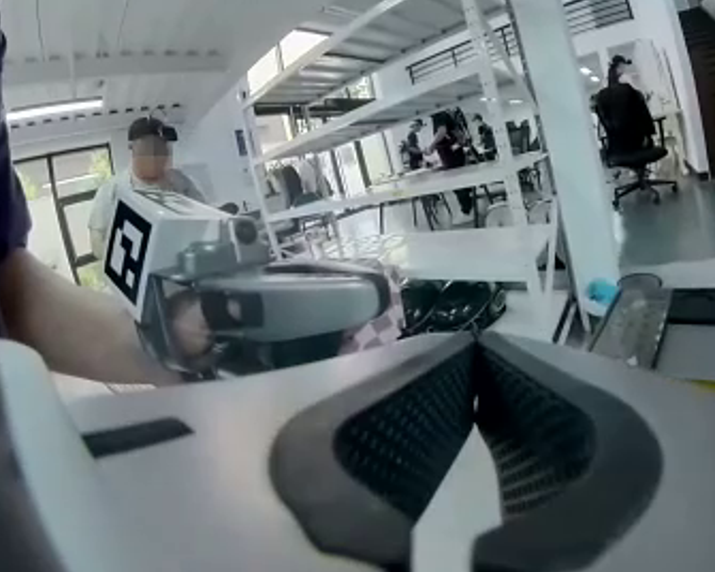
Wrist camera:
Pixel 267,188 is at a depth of 5.95 m.
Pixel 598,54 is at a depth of 3.93 m.
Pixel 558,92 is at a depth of 1.09 m.
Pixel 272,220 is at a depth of 2.55 m.
